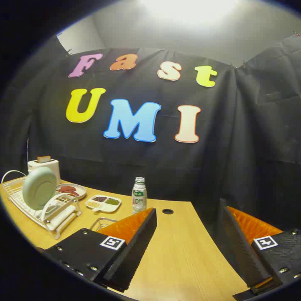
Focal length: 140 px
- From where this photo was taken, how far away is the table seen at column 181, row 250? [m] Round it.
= 0.29
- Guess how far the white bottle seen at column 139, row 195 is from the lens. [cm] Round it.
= 52
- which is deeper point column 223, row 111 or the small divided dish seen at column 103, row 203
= point column 223, row 111
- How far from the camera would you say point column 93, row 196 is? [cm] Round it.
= 64
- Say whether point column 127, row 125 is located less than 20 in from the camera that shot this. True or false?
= False
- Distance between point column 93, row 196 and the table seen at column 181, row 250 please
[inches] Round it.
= 20
